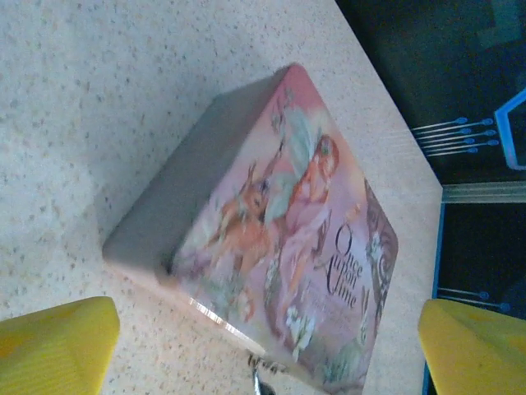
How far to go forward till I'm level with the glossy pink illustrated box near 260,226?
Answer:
The glossy pink illustrated box near 260,226: 0.098 m.
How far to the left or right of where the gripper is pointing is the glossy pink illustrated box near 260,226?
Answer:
Roughly 0.005 m to the left for the glossy pink illustrated box near 260,226.
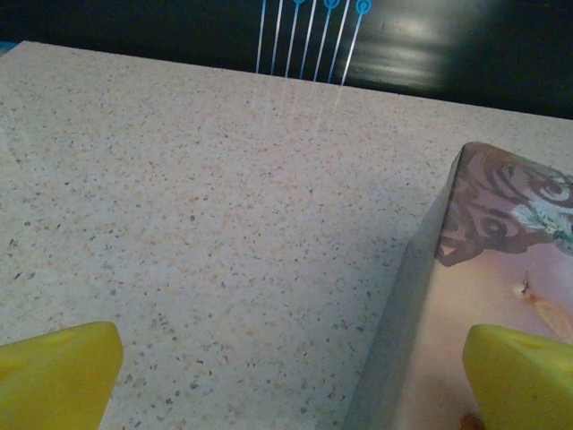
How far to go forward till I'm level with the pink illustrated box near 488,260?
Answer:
The pink illustrated box near 488,260: 0.046 m.
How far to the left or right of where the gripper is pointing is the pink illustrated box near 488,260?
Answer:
Roughly 0.076 m to the right for the pink illustrated box near 488,260.
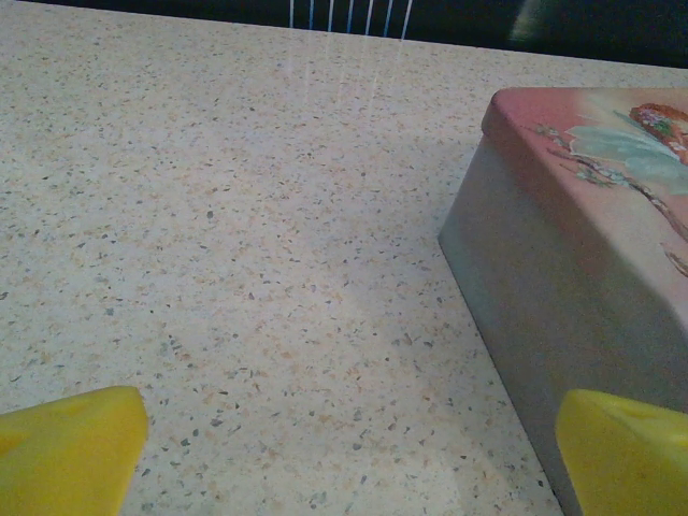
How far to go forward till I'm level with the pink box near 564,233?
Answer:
The pink box near 564,233: 0.057 m.
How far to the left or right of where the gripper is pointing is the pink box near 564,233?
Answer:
Roughly 0.069 m to the right for the pink box near 564,233.
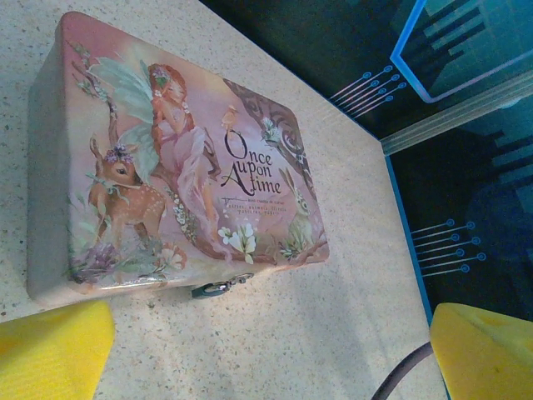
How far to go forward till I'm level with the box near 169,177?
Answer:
The box near 169,177: 0.132 m.
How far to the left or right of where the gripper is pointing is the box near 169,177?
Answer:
Roughly 0.069 m to the left for the box near 169,177.
